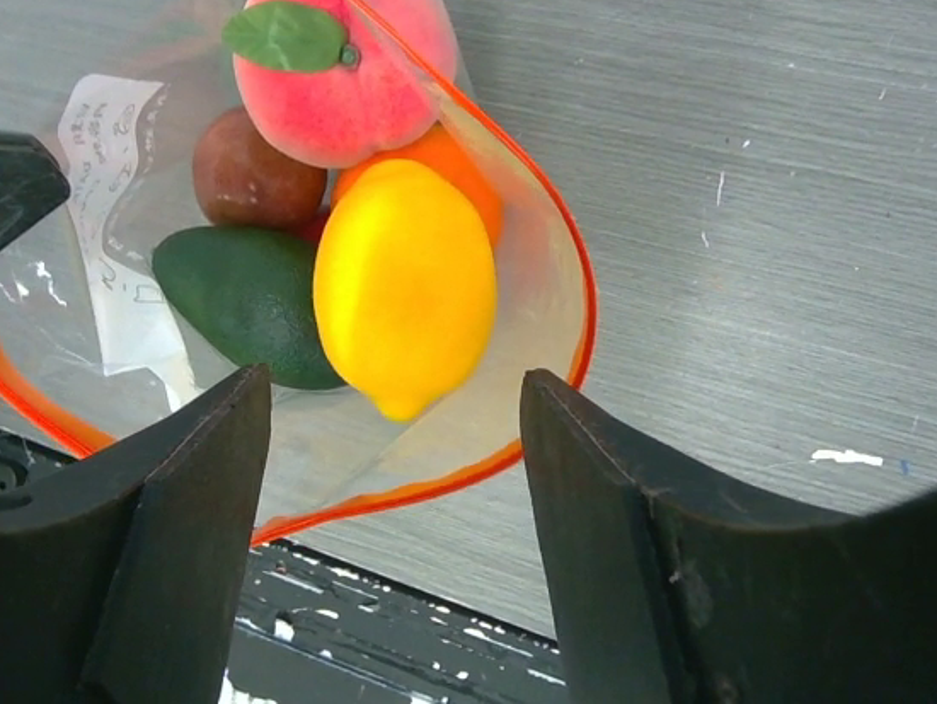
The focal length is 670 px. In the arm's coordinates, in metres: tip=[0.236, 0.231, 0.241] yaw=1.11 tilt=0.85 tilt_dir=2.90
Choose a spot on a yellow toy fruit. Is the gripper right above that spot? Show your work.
Yellow toy fruit: at (406, 268)
Where the gripper would land: (444, 350)
Error right in the image: about -0.011 m
Error up in the image: about 0.026 m
Image right, in the arm's axes = (cos(yaw), sin(yaw)) = (cos(1.11), sin(1.11)) = (0.445, 0.896)
Image up, in the arm's axes = (-sin(yaw), cos(yaw)) = (-0.896, 0.445)
Move = error right * image right + error up * image up = -0.011 * (0.445, 0.896) + 0.026 * (-0.896, 0.445) = (-0.028, 0.002) m
New position = tip + move = (0.236, 0.231) + (-0.028, 0.002) = (0.208, 0.233) m
Distance to move = sqrt((-0.028)^2 + 0.002^2) = 0.028 m
Lined up (within 0.02 m)? 0.028 >= 0.02, so no
